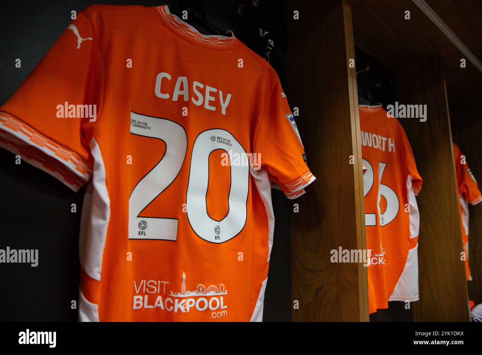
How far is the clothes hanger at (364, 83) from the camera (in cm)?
151.2
